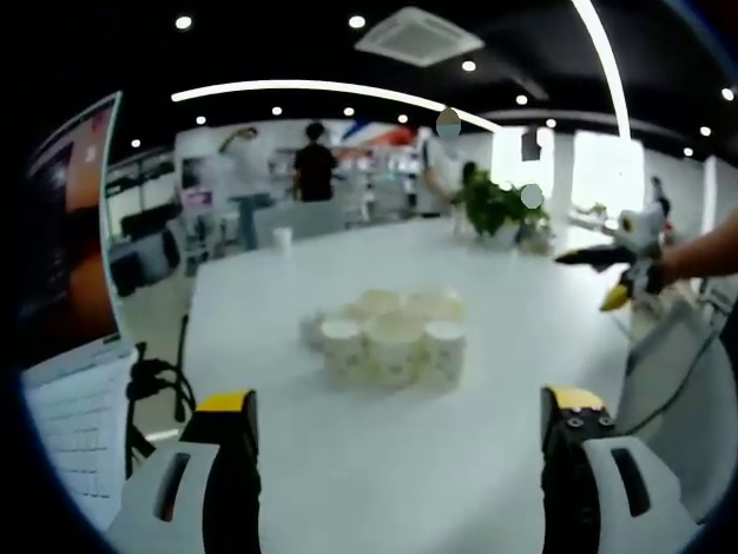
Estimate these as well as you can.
point (408, 404) camera depth (feet)	1
more distant of point (600, 292) / point (268, 131)	point (268, 131)
point (424, 143) observed depth (feet)	5
greater camera distance (point (414, 146), point (448, 492))	point (414, 146)
depth of point (450, 221) (feet)	5
